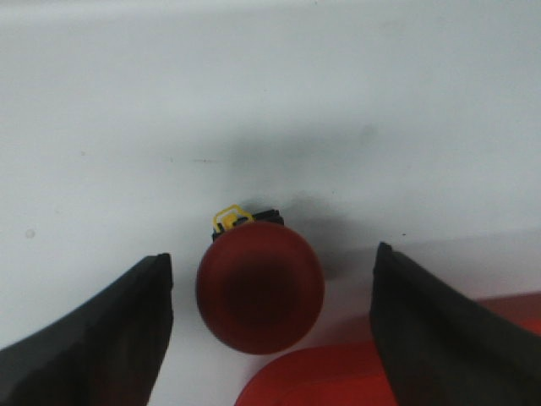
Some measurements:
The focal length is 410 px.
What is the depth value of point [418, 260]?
Estimated at 19.8 cm.
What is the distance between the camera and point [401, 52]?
It's about 20.4 cm away.
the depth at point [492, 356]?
About 6.6 cm.
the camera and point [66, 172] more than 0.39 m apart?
No
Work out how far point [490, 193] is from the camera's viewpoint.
Depth: 20.2 cm.
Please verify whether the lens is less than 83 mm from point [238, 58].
No
